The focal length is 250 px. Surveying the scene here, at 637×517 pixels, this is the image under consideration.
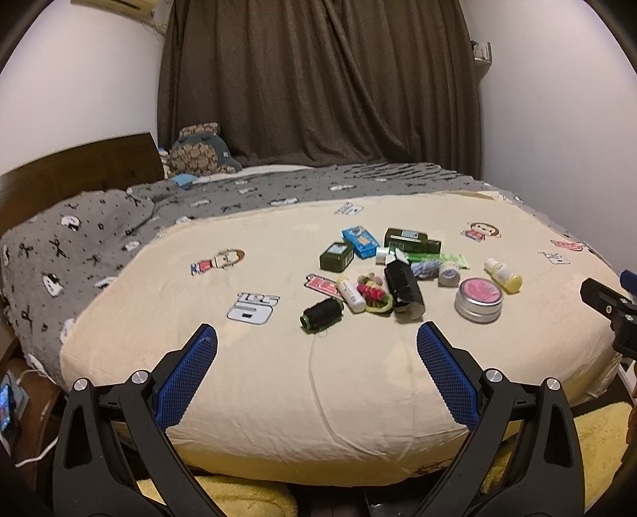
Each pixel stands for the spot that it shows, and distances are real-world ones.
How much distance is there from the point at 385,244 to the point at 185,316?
1.166ft

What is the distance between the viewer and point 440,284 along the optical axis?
333 millimetres

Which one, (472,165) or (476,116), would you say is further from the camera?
(472,165)

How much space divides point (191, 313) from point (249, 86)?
170.7cm

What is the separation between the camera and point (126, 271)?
465mm

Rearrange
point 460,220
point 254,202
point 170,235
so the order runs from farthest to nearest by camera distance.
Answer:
1. point 254,202
2. point 170,235
3. point 460,220

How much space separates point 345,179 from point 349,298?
2.560 feet

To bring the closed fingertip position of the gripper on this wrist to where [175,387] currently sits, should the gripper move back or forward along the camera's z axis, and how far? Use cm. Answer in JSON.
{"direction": "back", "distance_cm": 6.7}

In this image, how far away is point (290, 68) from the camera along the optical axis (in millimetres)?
1304

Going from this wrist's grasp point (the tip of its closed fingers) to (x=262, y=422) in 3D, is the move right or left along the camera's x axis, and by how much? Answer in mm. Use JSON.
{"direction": "left", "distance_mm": 56}

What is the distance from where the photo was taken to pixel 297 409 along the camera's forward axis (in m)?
0.204

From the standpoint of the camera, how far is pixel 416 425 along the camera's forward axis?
0.185 m

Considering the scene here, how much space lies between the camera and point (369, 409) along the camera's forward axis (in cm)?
19.8

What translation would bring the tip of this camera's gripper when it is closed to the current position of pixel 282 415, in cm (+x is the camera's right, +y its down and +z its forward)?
(-3.5, 11.9, 6.9)

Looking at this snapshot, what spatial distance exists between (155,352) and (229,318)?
12.1 cm

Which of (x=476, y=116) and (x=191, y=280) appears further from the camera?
(x=476, y=116)

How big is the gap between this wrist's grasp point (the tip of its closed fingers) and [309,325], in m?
0.151

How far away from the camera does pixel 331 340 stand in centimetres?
26.8

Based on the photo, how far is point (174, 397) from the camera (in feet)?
0.203

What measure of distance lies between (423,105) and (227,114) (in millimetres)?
1430

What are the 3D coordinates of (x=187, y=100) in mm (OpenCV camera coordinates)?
(-1013, -1193, 1403)

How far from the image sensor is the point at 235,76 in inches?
52.99

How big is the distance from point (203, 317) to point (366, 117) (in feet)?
5.283

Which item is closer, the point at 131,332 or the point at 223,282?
the point at 131,332

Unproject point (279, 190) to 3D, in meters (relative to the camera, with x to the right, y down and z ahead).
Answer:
(-0.153, -0.250, 0.907)

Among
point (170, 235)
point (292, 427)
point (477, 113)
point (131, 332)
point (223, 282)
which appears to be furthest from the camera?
point (477, 113)

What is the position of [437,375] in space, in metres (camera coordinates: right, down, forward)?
(0.048, 0.049, 0.083)
